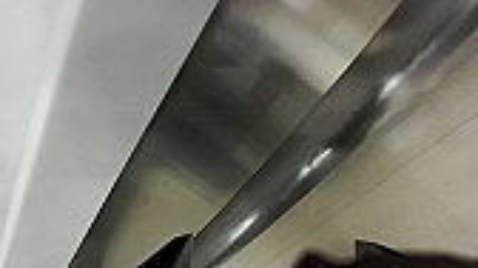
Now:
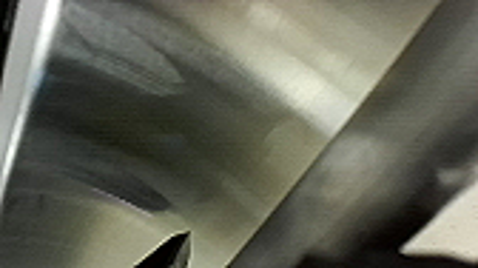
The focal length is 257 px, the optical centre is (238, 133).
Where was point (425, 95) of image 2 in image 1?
out of view
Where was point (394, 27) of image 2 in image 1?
out of view
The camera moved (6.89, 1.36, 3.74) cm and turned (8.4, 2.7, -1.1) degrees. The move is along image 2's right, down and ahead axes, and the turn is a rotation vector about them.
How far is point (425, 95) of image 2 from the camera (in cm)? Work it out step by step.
Same point in image 1: out of view, so can't triangulate
Depth by eye ≈ 8.5 cm
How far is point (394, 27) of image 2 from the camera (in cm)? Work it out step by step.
Same point in image 1: out of view, so can't triangulate
Depth by eye ≈ 8.7 cm
